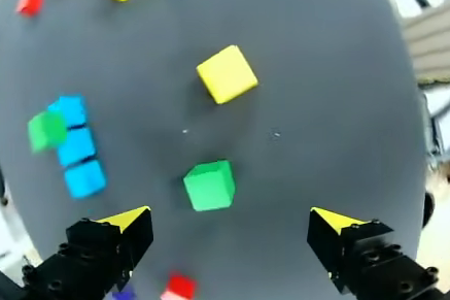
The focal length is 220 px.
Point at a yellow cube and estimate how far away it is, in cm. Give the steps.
Location: (227, 74)
Edge pixels: (206, 87), (247, 63)
Size in the image = sqrt((247 - 206)^2 + (87 - 63)^2) = 48 px
Real size ≈ 3.2 cm
Distance from the camera = focal length * real size / size in the image = 220 * 3.2 / 48 = 14.7 cm
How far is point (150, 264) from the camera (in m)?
0.213
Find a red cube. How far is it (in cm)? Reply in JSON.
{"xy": [179, 293], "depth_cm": 18.5}
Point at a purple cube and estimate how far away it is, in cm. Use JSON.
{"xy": [124, 297], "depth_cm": 21.7}
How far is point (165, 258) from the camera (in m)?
0.208
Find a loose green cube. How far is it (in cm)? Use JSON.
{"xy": [210, 185], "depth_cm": 15.4}
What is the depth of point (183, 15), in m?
0.169
